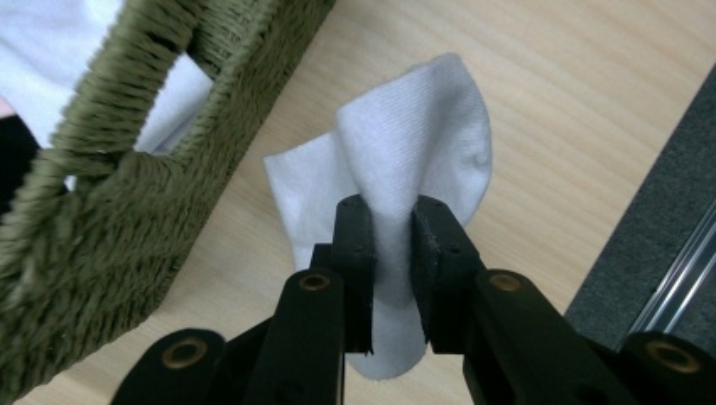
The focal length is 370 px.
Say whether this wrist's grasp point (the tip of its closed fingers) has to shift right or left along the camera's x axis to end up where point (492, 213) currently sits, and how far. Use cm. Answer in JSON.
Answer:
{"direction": "right", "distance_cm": 6.5}

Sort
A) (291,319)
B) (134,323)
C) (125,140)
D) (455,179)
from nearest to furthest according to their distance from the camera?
(291,319) → (125,140) → (455,179) → (134,323)

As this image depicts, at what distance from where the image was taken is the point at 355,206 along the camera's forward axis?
0.332ft

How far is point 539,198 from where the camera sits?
0.662ft

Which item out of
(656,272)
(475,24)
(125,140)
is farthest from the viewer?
(656,272)

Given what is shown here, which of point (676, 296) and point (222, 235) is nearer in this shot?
point (222, 235)

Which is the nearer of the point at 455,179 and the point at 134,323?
the point at 455,179

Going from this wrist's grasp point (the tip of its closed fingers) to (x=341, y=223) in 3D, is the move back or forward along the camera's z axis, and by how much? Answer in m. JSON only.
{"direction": "back", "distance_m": 0.022}

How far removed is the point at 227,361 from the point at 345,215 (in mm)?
46

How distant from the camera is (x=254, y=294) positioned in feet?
0.660

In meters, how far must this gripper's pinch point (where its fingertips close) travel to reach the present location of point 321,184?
0.040

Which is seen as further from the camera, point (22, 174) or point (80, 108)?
point (22, 174)

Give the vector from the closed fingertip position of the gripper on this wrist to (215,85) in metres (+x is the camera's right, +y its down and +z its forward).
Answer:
(-0.059, -0.048, 0.016)

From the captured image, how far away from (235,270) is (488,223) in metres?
0.141

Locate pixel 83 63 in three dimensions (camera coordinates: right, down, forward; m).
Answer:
(-0.125, -0.063, 0.166)

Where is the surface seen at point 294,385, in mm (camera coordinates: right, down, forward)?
(-8, 24, 48)

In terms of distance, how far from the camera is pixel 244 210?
7.82 inches

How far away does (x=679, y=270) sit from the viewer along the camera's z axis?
3.045 ft

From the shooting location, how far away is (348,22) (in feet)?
0.642

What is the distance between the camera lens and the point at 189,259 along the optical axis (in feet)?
0.653

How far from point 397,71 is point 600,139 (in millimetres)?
118

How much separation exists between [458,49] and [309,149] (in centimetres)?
11.2

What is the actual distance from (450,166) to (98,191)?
0.109m

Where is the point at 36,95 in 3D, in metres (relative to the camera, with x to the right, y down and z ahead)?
(-0.147, -0.049, 0.167)

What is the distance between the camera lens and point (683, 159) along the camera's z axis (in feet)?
2.963

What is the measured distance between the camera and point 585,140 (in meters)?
0.201

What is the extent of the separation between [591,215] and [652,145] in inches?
2.01
